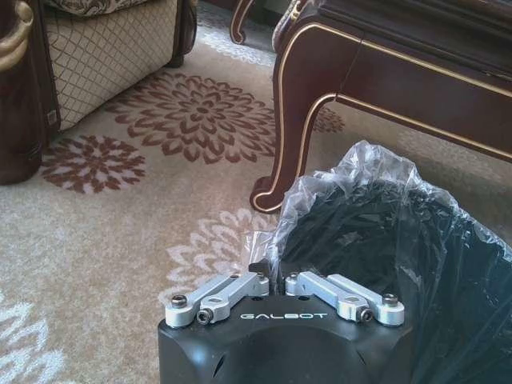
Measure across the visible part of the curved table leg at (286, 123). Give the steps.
Actual size ≈ 38.7 cm
Edge pixels: (251, 203), (329, 27)
Apparent size = sqrt((329 - 251)^2 + (203 - 27)^2) = 193 px
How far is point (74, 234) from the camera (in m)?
0.556
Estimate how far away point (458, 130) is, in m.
0.547
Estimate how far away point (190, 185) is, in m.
0.741
